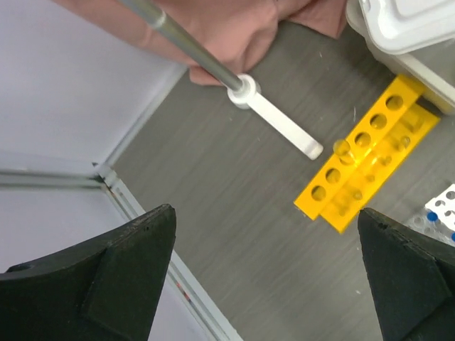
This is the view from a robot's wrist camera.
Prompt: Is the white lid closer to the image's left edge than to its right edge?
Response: No.

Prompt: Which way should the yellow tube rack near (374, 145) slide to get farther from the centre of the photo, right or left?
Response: Right.

